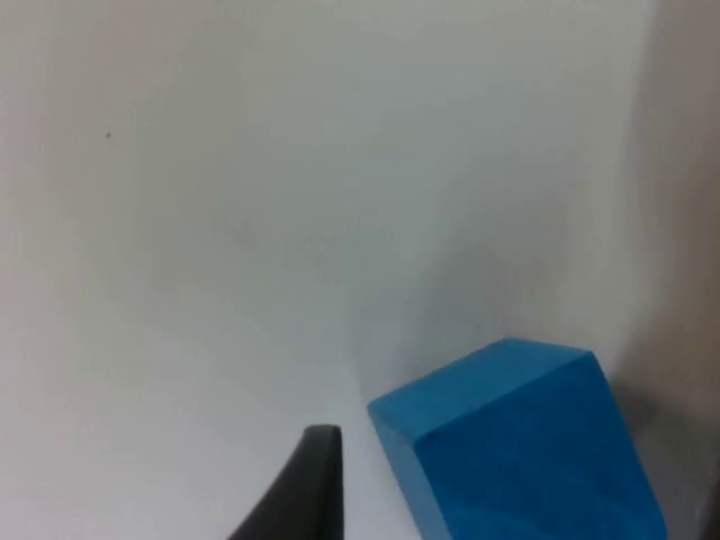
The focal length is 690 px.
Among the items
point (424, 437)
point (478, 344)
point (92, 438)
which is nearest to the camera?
point (424, 437)

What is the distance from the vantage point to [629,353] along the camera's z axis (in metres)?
0.22

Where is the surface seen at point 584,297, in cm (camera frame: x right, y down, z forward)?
(6.8, 0.5, 21.3)

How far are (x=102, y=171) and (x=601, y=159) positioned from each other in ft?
0.48

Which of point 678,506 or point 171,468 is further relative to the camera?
point 678,506

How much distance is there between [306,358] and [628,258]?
4.13 inches

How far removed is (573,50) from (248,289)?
12.5 cm

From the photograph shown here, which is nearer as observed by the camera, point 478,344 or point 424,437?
point 424,437

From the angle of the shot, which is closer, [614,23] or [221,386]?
[221,386]

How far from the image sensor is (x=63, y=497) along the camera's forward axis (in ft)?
0.60

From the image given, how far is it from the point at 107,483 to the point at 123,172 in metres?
0.08

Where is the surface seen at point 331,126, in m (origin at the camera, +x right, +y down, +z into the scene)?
(-0.010, -0.045, 0.201)

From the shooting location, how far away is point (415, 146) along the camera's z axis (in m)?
0.20

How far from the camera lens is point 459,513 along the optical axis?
155 millimetres

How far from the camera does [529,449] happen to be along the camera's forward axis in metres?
0.16

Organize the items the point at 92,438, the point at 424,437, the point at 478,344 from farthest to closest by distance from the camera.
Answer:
the point at 478,344, the point at 92,438, the point at 424,437

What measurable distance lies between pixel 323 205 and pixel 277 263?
2.2 cm

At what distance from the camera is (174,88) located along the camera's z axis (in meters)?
0.19

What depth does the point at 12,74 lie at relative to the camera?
0.607ft

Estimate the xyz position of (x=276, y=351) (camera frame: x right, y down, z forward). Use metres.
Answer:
(-0.025, 0.020, 0.195)

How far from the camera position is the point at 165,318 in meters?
0.19

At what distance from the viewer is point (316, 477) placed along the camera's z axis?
11.5cm

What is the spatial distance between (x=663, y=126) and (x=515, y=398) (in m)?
0.12
